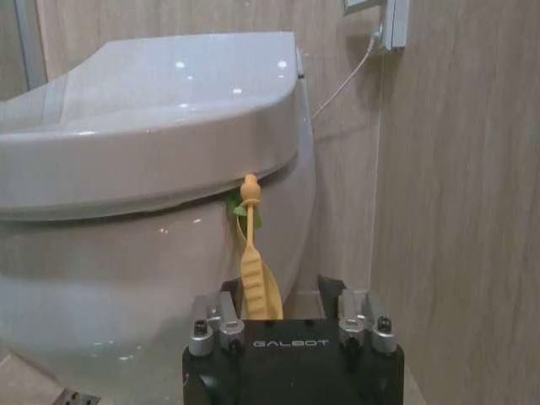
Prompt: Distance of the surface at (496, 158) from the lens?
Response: Looks like 0.370 m.

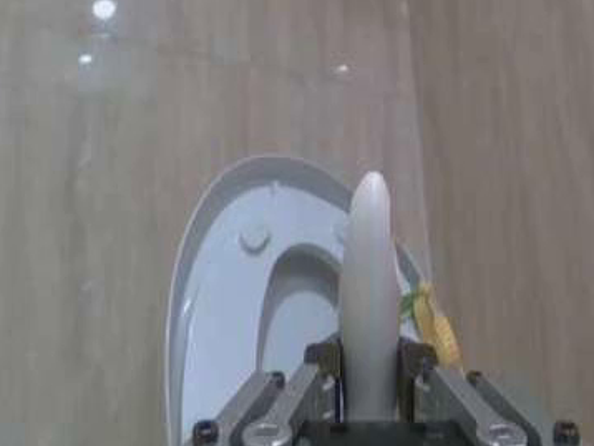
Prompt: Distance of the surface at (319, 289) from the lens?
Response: Looks like 0.714 m.

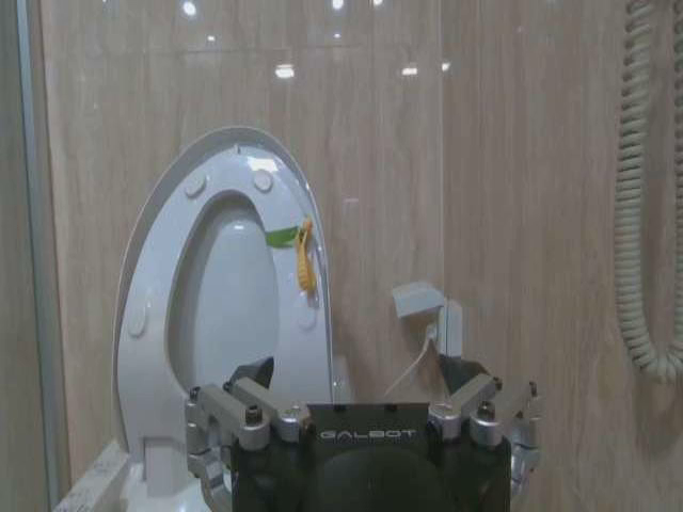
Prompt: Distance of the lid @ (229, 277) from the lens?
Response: Looks like 0.671 m.

